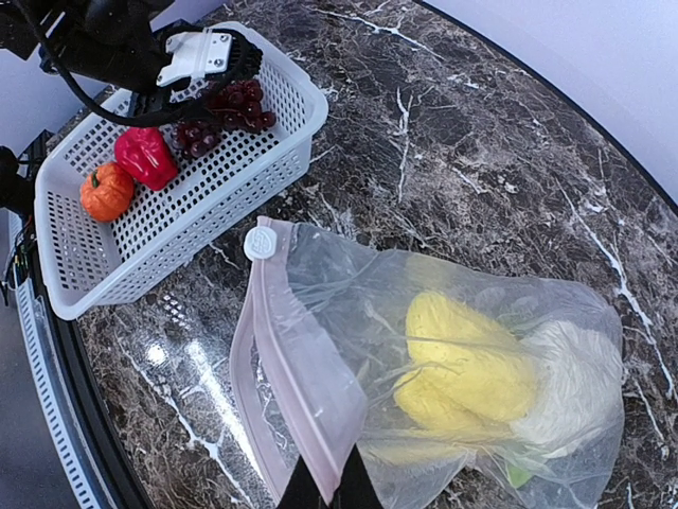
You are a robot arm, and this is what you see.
I'd like the distance from the camera to the point at x=127, y=442. Tell me briefly.
Answer: The point at x=127, y=442 is at a depth of 34.0 cm.
how much further back is the point at x=378, y=157 compared to the point at x=220, y=442
Use a full sentence.
Answer: The depth of the point at x=378, y=157 exceeds that of the point at x=220, y=442 by 7.6 cm.
How far off is the point at x=468, y=329 from whoever took this picture? Use a full sentence.
Answer: Looking through the camera, the point at x=468, y=329 is about 25.2 cm away.
Determine the distance from the point at x=468, y=329 to the point at x=128, y=408. Use a full sentence.
Answer: As the crow flies, the point at x=468, y=329 to the point at x=128, y=408 is 37.4 cm.
the depth at the point at x=193, y=148? Tell me briefly.
Answer: The camera depth at the point at x=193, y=148 is 41.9 cm.
what depth is the point at x=128, y=408 at
Use a full sentence.
Answer: In camera coordinates, the point at x=128, y=408 has a depth of 35.4 cm.
